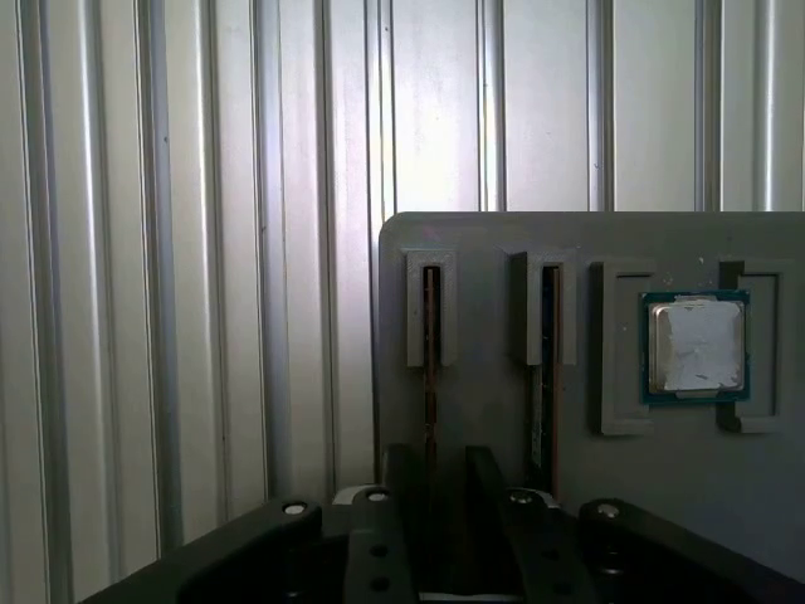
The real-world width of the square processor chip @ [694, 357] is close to 3.5 cm.
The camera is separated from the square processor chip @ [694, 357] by 16.1 cm.
